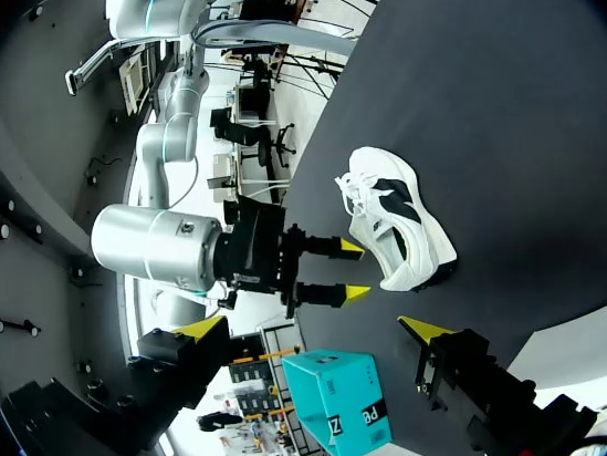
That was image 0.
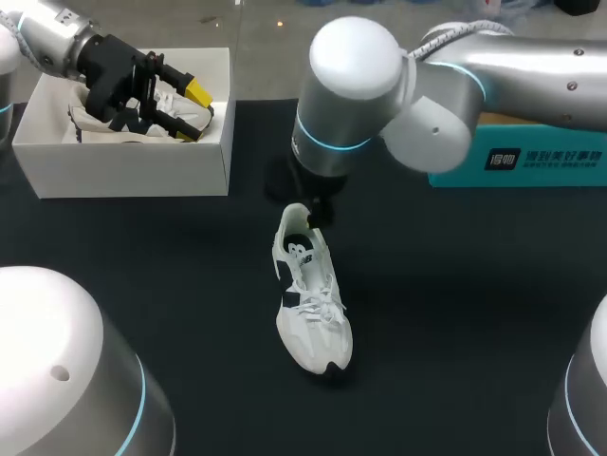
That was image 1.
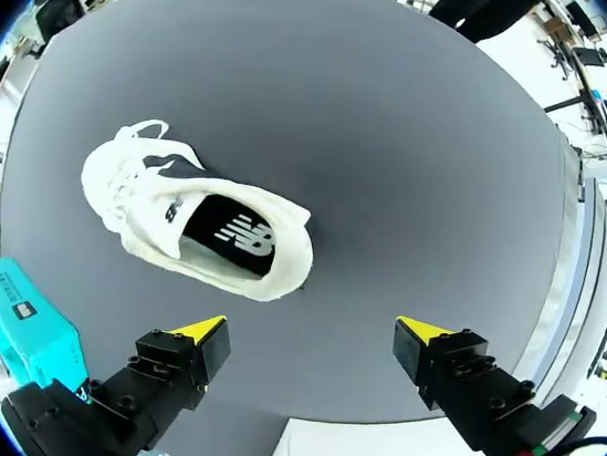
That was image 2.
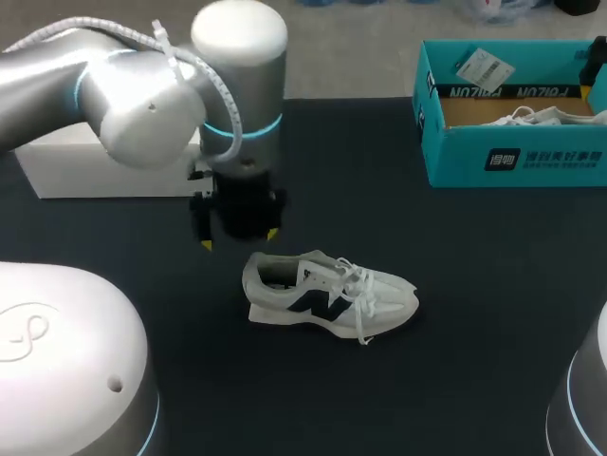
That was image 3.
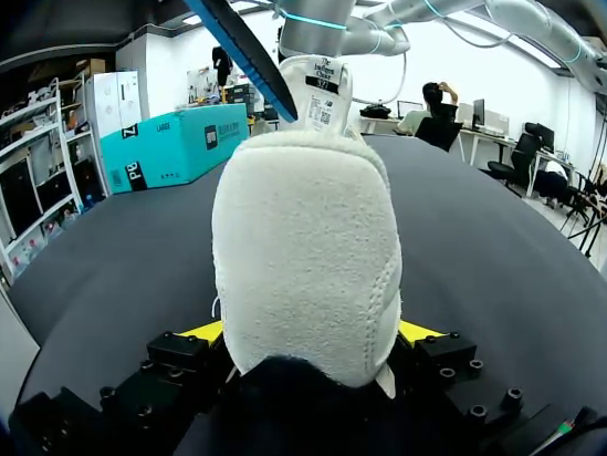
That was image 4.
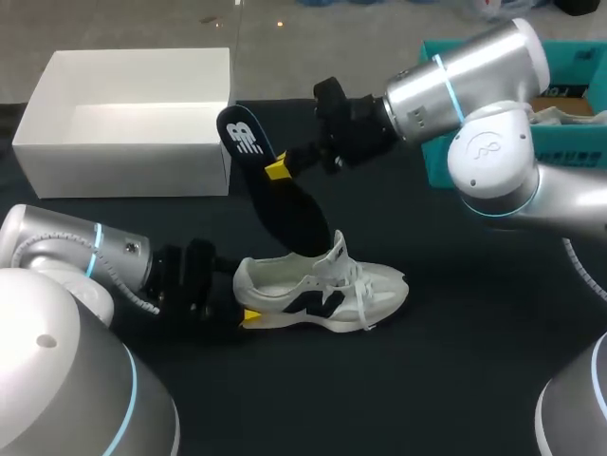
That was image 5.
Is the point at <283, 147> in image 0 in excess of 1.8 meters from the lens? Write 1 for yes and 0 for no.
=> 1
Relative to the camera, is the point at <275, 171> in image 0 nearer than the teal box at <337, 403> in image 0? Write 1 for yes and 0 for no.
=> 0
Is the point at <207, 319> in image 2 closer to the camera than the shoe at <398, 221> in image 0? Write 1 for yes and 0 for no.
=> 1
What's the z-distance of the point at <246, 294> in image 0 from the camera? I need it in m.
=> 3.16 meters
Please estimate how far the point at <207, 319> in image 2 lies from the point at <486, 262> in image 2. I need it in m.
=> 0.38 meters
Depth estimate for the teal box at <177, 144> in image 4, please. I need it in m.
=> 0.39 meters
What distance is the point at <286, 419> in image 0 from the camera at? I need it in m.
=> 2.07 meters
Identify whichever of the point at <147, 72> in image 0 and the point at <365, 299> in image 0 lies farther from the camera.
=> The point at <147, 72> in image 0
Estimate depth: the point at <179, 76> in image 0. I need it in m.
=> 0.64 meters
